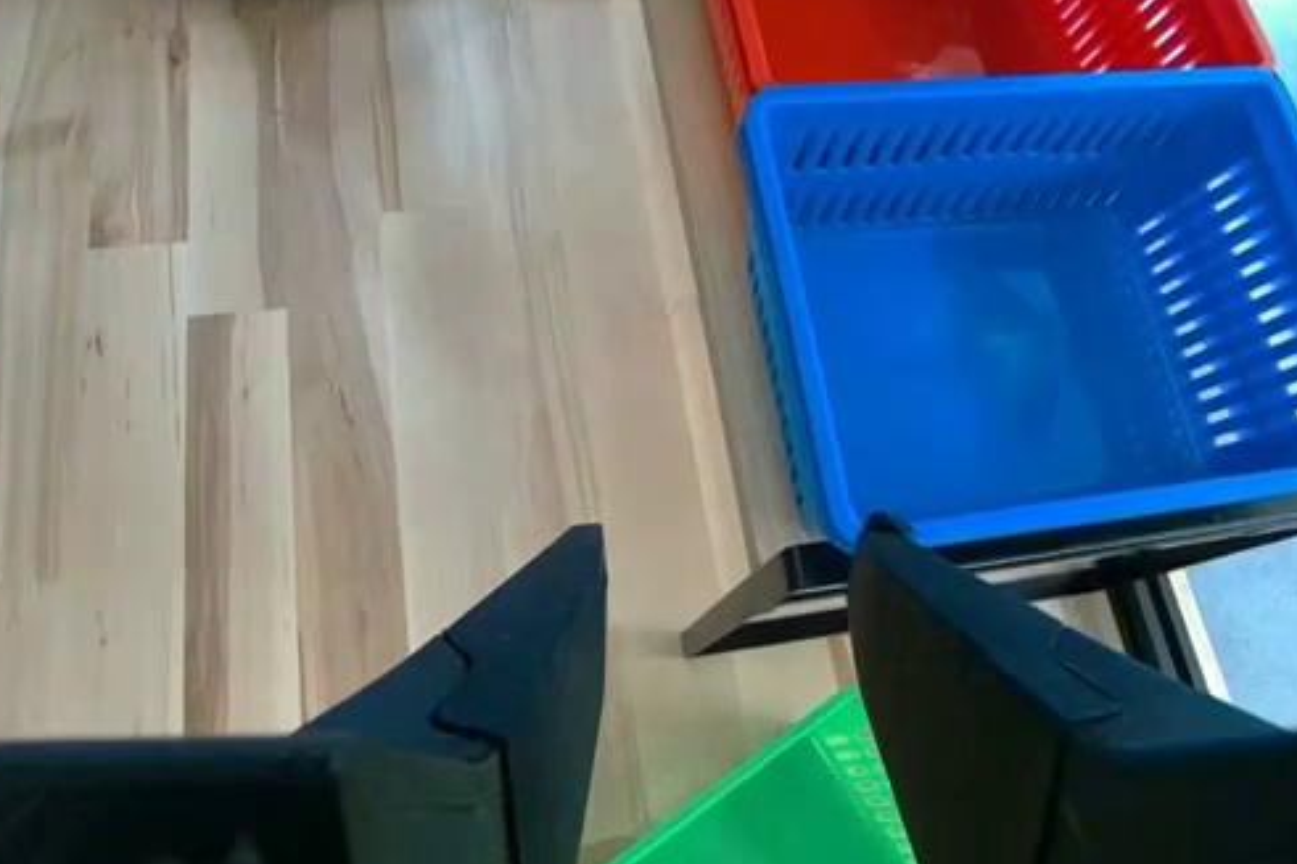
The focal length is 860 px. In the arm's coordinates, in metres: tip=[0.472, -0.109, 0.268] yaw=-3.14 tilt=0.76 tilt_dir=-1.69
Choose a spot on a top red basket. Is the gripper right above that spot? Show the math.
Top red basket: pixel (838, 9)
Where the gripper would land: (604, 705)
Gap right in the image ≈ 0.084 m
Gap up in the image ≈ 0.275 m
Image right, in the arm's axes = (cos(yaw), sin(yaw)) = (cos(-3.14), sin(-3.14)) = (-1.000, -0.002)
Image up, in the arm's axes = (-sin(yaw), cos(yaw)) = (0.002, -1.000)
Move = gap right × image right + gap up × image up = 0.084 × (-1.000, -0.002) + 0.275 × (0.002, -1.000) = (-0.083, -0.275) m
Goal = tip + move = (0.472, -0.109) + (-0.083, -0.275) = (0.389, -0.384) m
Length of the move = √((-0.083)² + (-0.275)²) = 0.287 m
Lined up (within 0.02 m)? 0.287 ≥ 0.02, so no
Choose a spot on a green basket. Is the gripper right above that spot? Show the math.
Green basket: pixel (799, 820)
Where the gripper would land: (604, 705)
Gap right in the image ≈ 0.082 m
Gap up in the image ≈ -0.044 m
Image right, in the arm's axes = (cos(yaw), sin(yaw)) = (cos(-3.14), sin(-3.14)) = (-1.000, -0.002)
Image up, in the arm's axes = (-sin(yaw), cos(yaw)) = (0.002, -1.000)
Move = gap right × image right + gap up × image up = 0.082 × (-1.000, -0.002) + (-0.044) × (0.002, -1.000) = (-0.082, 0.044) m
Goal = tip + move = (0.472, -0.109) + (-0.082, 0.044) = (0.390, -0.065) m
Length of the move = √((-0.082)² + 0.044²) = 0.093 m
Lined up (within 0.02 m)? 0.093 ≥ 0.02, so no
